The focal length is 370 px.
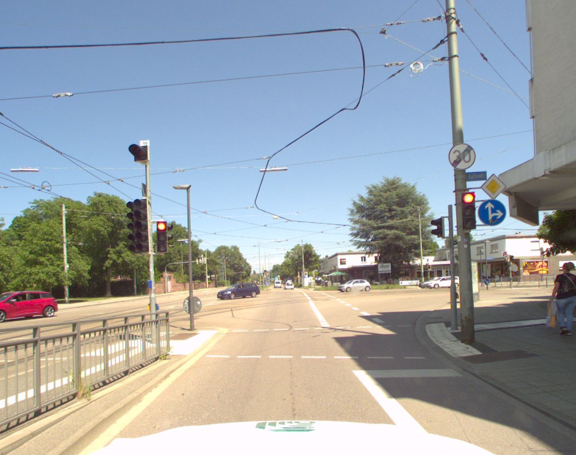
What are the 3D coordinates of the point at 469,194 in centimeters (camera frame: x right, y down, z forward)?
(395, -68, 831)

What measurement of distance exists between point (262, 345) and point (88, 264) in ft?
147

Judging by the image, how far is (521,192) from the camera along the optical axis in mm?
9397

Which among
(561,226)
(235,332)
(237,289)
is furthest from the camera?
(237,289)

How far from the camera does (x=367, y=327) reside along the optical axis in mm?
11376

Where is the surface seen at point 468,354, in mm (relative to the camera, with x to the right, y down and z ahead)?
(3550, 2472, 7051)

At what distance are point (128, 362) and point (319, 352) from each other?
12.8 feet

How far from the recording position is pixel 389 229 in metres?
64.3

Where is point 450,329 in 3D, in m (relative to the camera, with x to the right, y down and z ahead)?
(4.55, 2.83, 10.12)

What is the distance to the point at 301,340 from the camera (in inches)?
368

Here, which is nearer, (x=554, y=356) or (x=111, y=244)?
(x=554, y=356)

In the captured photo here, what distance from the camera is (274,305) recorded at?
22.9 meters

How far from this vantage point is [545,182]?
28.1ft

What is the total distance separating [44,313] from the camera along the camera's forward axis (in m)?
18.9

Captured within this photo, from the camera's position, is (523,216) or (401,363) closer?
(401,363)

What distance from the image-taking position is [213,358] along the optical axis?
23.7 ft

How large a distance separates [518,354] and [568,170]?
3.71 meters

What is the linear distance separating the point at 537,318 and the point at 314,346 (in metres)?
7.24

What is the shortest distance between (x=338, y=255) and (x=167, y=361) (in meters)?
71.2

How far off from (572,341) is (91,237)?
4988 cm

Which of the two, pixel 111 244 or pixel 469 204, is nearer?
pixel 469 204

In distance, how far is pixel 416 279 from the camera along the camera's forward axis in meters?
58.6

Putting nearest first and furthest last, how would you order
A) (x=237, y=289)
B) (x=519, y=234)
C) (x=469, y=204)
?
(x=469, y=204) → (x=237, y=289) → (x=519, y=234)
